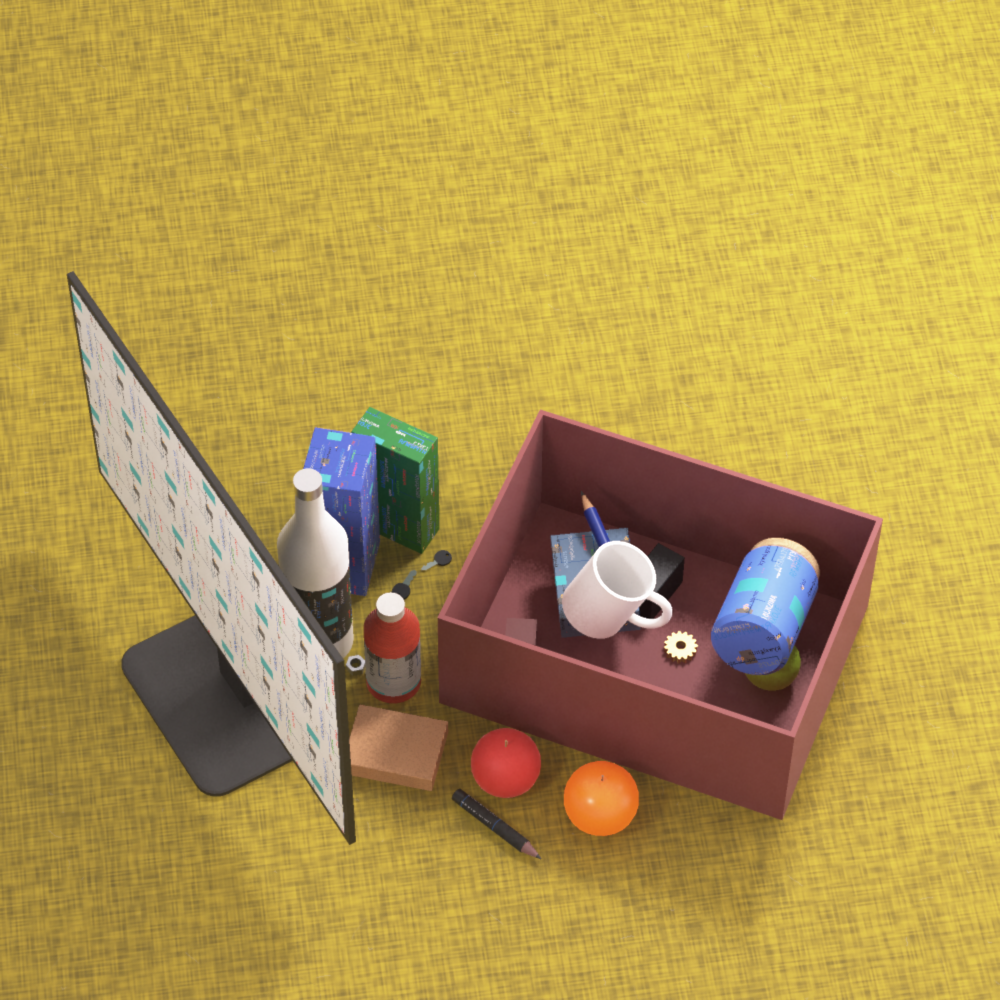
Q: Camera distance of the monitor near [248, 620] (feet)?
A: roughly 10.9 ft
Q: Kindly provide the distance between the key near [439, 560] and the nut near [355, 660]. Measure in feet.
A: roughly 0.5 ft
Q: Estimate how far from the lens the key near [439, 560] is. Measure in feet.
A: roughly 12.1 ft
Q: The nut near [355, 660] — depth (feet)?
A: roughly 11.8 ft
Q: Range to the bottle near [318, 560] (feet)?
A: roughly 11.3 ft
Q: 20 ft — is the surface at [381, 669] closer than that to the camera?
A: yes
Q: How far do you reckon the monitor near [248, 620] is from the bottle near [318, 560] (feet)?
A: roughly 0.5 ft
